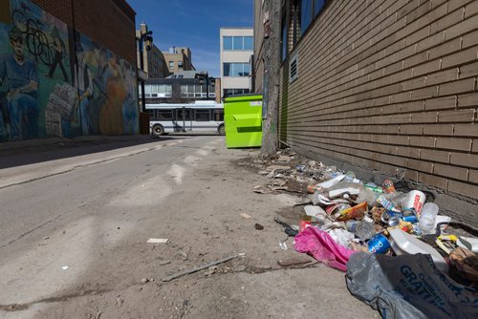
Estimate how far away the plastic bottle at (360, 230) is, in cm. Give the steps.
Edge pixels: (346, 228), (374, 228)
Real span ≈ 27.9 cm
Span in pixels = 374 - 346 = 28 px
Focal length ≈ 280 px
Distance = focal length × real span / span in pixels = 280 × 27.9 / 28 = 279.0 cm
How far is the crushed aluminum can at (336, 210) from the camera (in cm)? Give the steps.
Edge pixels: (325, 212), (350, 204)
Real span ≈ 29.8 cm
Span in pixels = √((350 - 325)² + (212 - 204)²) = 26 px
Distance = focal length × real span / span in pixels = 280 × 29.8 / 26 = 320.9 cm
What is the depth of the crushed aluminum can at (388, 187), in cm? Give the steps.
Edge pixels: (388, 179), (388, 193)
Real span ≈ 17.4 cm
Span in pixels = 193 - 179 = 14 px
Distance = focal length × real span / span in pixels = 280 × 17.4 / 14 = 348.0 cm
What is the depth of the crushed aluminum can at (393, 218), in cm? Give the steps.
Edge pixels: (382, 216), (401, 216)
Real span ≈ 19.6 cm
Span in pixels = 401 - 382 = 19 px
Distance = focal length × real span / span in pixels = 280 × 19.6 / 19 = 288.8 cm
